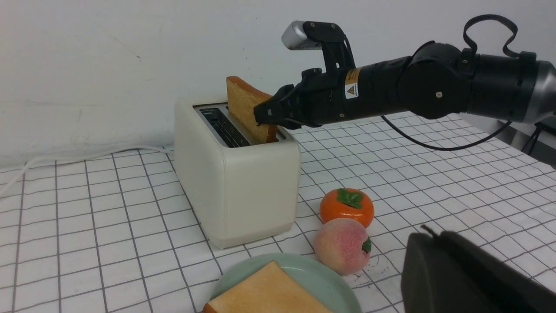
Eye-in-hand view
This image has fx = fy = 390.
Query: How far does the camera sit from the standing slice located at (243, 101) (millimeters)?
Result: Looks like 534 millimetres.
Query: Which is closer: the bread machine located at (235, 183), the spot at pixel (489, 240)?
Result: The closer one is the bread machine located at (235, 183).
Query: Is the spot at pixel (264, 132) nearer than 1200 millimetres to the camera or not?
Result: yes
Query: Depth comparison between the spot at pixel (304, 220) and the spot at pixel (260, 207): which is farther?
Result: The spot at pixel (304, 220) is the farther one.
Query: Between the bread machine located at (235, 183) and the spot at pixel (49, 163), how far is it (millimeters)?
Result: My estimate is 401 millimetres.
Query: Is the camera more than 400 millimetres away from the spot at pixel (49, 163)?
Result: yes
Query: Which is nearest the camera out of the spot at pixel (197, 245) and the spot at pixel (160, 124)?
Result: It looks like the spot at pixel (197, 245) is nearer.
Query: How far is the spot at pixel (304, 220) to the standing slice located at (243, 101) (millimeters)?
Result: It's about 217 millimetres.
